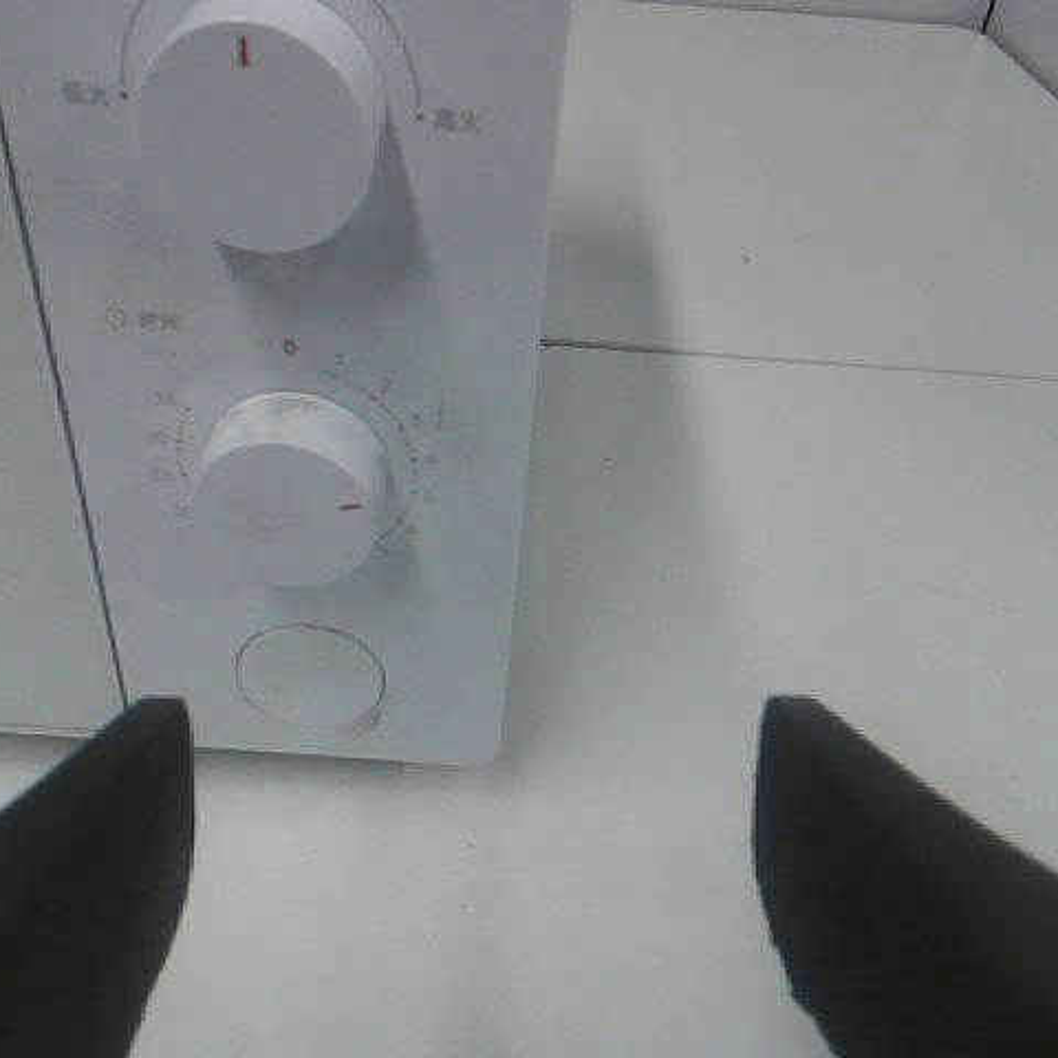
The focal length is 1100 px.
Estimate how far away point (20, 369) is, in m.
0.214
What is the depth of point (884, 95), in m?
0.800
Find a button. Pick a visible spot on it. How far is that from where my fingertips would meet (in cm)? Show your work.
Where the fingertips would meet: pixel (478, 772), depth ≈ 12.0 cm
Button: pixel (311, 677), depth ≈ 26.0 cm
Forward = object depth − fingertip depth = 26.0 − 12.0 = 14.0 cm
Right of the fingertips ≈ -3.9 cm
Down from the fingertips ≈ 1.4 cm
Total distance = √(forward² + right² + down²) = √(14.0² + (-3.9)² + 1.4²) = 14.6 cm
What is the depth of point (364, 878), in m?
0.271
